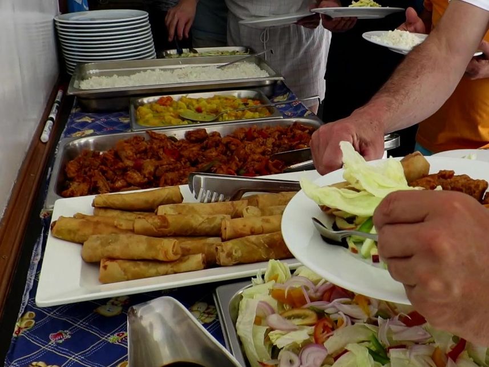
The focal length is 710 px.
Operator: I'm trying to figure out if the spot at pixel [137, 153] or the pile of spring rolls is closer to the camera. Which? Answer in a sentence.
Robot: Pretty sure it's the pile of spring rolls.
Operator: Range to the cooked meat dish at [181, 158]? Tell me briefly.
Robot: Maybe 1.34 metres.
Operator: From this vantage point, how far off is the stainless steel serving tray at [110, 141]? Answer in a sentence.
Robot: The camera is 1.39 metres from the stainless steel serving tray at [110, 141].
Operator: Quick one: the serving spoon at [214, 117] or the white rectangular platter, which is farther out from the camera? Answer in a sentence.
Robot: That's the serving spoon.
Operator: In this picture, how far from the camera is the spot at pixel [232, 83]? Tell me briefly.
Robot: About 1.66 metres from the camera.
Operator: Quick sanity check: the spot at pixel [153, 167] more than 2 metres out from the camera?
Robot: No
